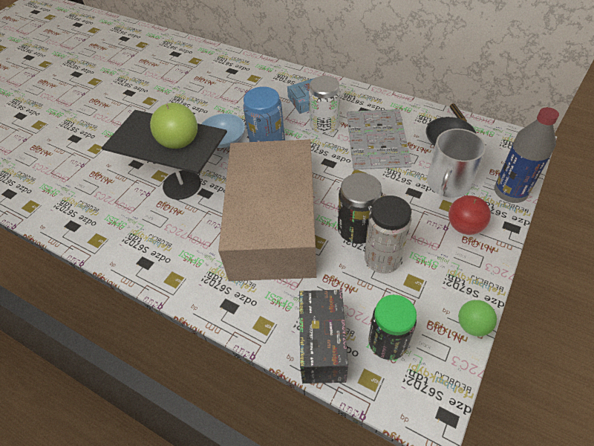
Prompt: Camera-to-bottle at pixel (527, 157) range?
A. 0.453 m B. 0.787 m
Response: B

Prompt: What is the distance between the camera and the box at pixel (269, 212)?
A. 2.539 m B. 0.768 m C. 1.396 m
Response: B

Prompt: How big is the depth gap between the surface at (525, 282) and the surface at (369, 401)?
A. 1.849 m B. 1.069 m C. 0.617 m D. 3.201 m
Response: B

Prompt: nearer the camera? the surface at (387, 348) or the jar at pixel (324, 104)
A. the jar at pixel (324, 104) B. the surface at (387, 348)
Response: B

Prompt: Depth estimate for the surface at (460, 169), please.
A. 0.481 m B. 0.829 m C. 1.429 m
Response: B

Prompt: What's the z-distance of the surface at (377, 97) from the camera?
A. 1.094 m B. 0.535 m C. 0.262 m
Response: A

